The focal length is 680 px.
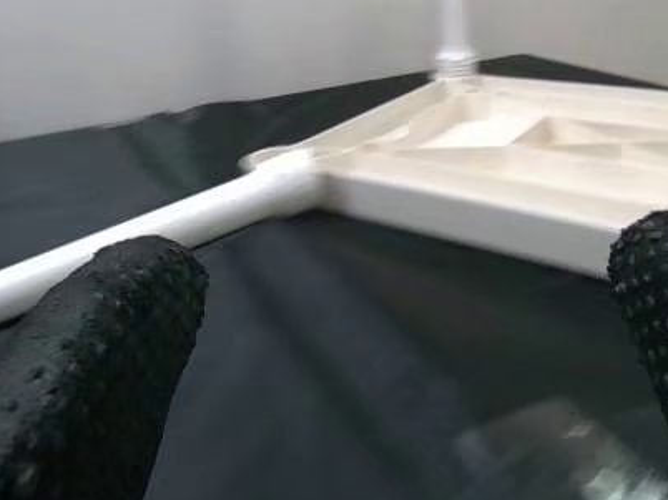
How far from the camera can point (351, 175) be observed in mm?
522

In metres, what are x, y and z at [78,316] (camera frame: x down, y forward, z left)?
(0.007, 0.073, 0.027)

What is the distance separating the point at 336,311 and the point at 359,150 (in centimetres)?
18.5

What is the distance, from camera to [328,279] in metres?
0.446

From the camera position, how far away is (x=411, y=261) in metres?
0.464

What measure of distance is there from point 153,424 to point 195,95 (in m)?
0.805

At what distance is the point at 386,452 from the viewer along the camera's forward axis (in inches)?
12.04

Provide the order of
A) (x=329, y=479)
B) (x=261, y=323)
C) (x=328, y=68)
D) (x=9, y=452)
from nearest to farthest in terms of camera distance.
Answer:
1. (x=9, y=452)
2. (x=329, y=479)
3. (x=261, y=323)
4. (x=328, y=68)

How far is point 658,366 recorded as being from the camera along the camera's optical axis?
0.087m

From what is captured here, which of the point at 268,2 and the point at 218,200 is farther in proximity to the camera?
the point at 268,2

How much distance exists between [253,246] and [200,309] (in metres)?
0.390

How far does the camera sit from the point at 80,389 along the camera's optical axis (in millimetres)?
66

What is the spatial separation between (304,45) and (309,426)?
64.6 cm

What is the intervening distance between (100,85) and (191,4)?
0.147 m

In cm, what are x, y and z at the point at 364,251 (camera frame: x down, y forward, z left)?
(0.1, 47.9, -2.2)

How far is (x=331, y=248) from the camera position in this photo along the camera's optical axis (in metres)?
0.483

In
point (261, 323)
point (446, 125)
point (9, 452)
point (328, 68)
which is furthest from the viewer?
point (328, 68)

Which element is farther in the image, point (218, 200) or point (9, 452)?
point (218, 200)

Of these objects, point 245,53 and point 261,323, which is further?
point 245,53

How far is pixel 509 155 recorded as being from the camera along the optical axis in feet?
1.766

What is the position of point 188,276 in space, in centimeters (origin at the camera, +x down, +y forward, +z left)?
(0.4, 9.7, 2.1)

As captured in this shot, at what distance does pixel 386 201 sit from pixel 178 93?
429mm

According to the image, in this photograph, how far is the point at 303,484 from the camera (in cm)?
29.2
